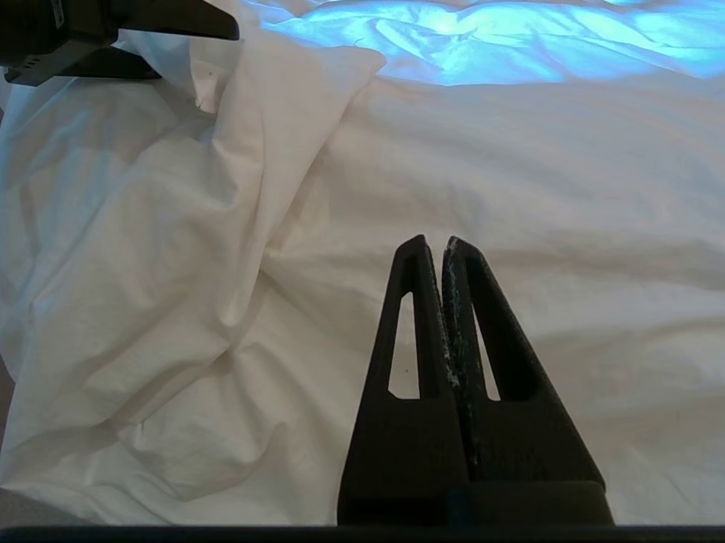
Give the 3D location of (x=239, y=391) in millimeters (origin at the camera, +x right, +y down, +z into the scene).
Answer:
(-93, 92, 380)

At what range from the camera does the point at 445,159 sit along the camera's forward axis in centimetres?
37.5

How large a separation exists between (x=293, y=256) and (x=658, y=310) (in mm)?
248

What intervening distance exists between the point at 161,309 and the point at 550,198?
280mm

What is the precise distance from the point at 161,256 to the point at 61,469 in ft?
0.667

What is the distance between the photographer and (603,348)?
0.284m

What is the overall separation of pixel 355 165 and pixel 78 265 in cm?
19.9

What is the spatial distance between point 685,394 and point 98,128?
0.417m

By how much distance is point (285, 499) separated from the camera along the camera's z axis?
394mm

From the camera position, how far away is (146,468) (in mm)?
396

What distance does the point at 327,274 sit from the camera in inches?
14.06

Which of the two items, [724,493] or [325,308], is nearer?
[724,493]

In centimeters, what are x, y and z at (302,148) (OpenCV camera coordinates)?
(-4.4, -9.2, 36.6)

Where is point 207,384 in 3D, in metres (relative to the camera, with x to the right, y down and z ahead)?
(-0.117, 0.086, 0.380)

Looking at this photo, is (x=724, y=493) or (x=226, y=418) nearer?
(x=724, y=493)

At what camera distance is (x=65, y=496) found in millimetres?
388

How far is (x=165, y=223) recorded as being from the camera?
0.317 metres

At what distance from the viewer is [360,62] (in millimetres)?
441

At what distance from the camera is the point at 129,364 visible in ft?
1.128

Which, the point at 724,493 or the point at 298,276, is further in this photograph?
the point at 298,276

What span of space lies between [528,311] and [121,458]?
334 millimetres
